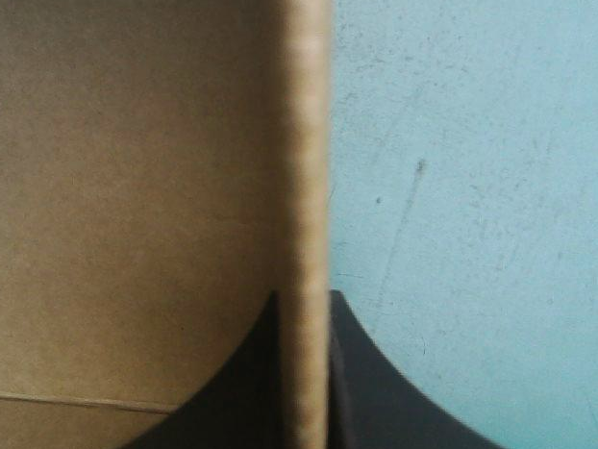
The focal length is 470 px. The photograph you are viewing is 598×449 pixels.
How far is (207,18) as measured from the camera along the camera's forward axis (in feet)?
0.449

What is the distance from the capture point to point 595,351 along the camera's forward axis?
0.327 metres

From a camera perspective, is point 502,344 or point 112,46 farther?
point 502,344

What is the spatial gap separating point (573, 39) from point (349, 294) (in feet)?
0.782

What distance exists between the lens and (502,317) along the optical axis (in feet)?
1.068

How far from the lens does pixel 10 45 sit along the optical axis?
0.475 feet

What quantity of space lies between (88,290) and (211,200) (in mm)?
58

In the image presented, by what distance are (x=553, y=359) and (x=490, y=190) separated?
119mm

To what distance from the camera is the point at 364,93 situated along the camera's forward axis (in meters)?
0.327

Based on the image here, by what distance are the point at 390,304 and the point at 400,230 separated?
0.050 meters

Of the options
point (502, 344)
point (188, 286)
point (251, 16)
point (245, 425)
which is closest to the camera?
point (245, 425)

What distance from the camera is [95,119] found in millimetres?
150

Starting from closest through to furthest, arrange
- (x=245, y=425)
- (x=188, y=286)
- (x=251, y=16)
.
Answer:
(x=245, y=425) < (x=251, y=16) < (x=188, y=286)

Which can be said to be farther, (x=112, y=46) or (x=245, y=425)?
(x=112, y=46)

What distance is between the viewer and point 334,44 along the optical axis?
32.7cm

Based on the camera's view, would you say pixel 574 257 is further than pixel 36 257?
Yes

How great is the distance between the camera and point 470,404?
323 mm

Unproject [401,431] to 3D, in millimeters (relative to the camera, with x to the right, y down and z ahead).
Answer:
(14, 28, 66)

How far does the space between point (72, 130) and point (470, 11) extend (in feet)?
0.948

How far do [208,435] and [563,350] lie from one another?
329mm

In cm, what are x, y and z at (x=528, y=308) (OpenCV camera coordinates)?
(15.5, 5.6, 32.6)

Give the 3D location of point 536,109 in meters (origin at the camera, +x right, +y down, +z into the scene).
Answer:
(0.165, -0.080, 0.330)

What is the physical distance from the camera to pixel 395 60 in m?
0.328
